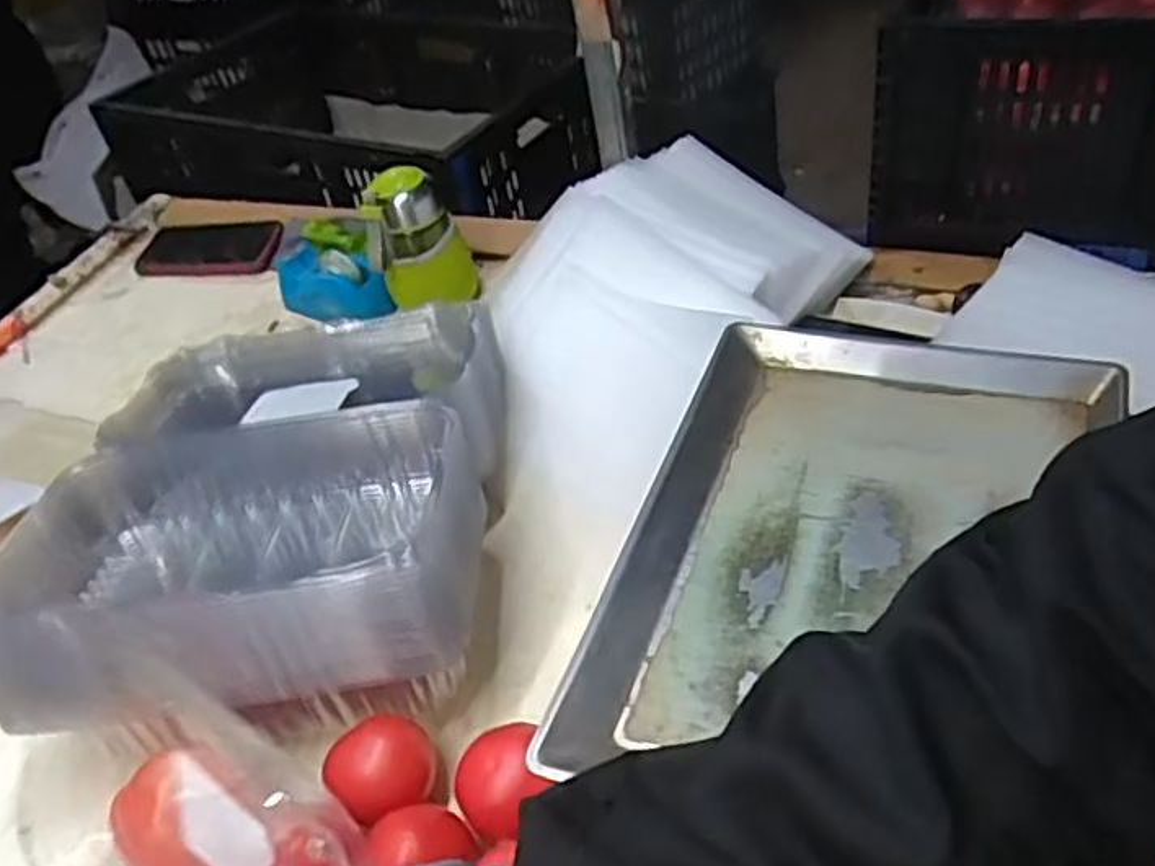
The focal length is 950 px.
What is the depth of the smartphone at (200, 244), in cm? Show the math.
Opposite edges: (138, 256), (279, 248)
True size across the view ≈ 15.6 cm
Size in the image = √((279 − 138)² + (256 − 248)²) = 141 px
Depth = focal length × true size / size in the image = 950 × 15.6 / 141 = 105.1 cm
